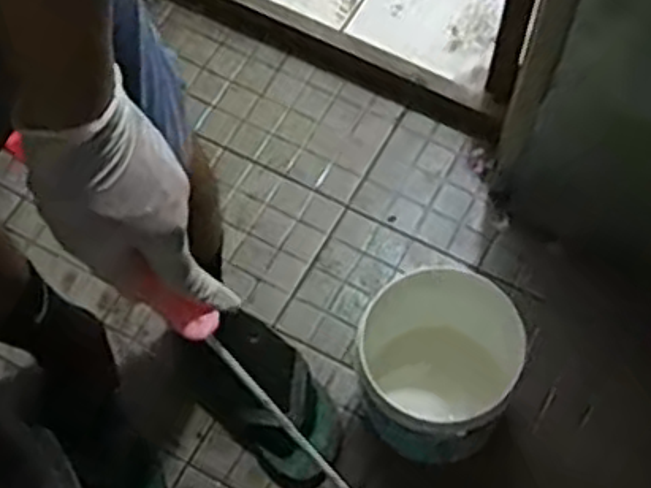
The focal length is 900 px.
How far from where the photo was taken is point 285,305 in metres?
1.160

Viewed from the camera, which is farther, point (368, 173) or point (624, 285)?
point (368, 173)

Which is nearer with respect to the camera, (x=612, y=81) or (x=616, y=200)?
(x=612, y=81)

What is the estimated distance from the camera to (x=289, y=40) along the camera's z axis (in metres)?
1.314

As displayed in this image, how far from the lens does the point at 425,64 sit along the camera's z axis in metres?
1.259

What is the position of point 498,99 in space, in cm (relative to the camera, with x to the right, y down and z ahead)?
(23.8, -20.0, 123.0)

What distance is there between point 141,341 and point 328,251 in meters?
0.267

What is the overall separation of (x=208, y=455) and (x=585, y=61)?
62.5 centimetres

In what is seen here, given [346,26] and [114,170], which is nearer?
[114,170]

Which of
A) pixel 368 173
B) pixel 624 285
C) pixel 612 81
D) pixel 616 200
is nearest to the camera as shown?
pixel 612 81

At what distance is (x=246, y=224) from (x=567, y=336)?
445 mm

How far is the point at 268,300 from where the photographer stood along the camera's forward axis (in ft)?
3.812

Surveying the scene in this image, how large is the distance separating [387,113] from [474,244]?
0.235 meters

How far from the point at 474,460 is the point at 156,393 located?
395 mm

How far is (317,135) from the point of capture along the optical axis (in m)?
1.270

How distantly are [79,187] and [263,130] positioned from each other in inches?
32.32

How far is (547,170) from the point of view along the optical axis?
1064mm

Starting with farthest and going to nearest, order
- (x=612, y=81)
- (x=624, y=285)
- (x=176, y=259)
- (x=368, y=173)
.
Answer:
1. (x=368, y=173)
2. (x=624, y=285)
3. (x=612, y=81)
4. (x=176, y=259)

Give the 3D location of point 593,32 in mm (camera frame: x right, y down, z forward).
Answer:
(258, -204, 856)

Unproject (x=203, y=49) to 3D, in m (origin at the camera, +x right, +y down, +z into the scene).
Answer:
(-0.178, -0.284, 1.323)

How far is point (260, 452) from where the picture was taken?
108.1 centimetres

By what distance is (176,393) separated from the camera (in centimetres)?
111.8

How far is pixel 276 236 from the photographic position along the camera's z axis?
1204mm
